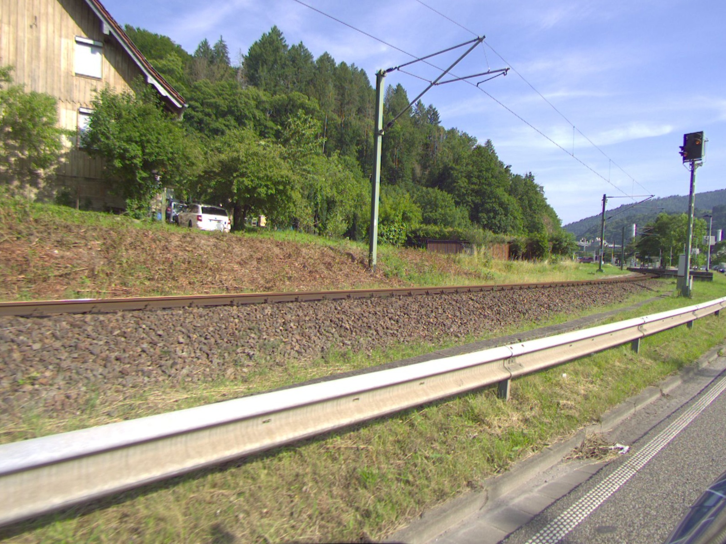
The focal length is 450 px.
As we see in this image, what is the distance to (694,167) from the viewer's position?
17718 millimetres

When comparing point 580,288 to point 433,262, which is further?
point 433,262

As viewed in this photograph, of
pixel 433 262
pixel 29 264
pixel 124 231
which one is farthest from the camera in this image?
pixel 433 262

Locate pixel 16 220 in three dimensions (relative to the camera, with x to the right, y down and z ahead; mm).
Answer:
(-8560, -1222, 11038)

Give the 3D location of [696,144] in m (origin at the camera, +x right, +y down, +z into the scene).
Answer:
(12.92, -4.75, 17.53)

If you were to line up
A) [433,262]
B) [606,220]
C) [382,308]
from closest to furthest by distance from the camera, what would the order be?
[382,308], [433,262], [606,220]

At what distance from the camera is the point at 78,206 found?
17141mm

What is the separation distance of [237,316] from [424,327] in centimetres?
335

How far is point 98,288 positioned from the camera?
31.5ft

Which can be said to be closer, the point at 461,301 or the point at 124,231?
the point at 461,301

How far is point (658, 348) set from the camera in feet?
25.0

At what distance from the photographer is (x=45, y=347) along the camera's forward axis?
4.35 m

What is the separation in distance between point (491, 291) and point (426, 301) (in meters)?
2.96

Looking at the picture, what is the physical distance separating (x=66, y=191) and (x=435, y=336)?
634 inches

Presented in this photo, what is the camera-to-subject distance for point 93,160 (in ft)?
56.9

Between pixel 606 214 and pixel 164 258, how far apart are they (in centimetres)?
4287

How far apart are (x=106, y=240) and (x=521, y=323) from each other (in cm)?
1031

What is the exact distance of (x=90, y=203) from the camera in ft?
56.9

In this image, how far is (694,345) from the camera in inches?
322

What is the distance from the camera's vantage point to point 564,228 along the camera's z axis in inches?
2309

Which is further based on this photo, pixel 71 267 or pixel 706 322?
pixel 706 322

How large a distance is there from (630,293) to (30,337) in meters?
19.0

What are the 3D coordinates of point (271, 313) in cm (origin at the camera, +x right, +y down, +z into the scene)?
(-132, 57, 645)
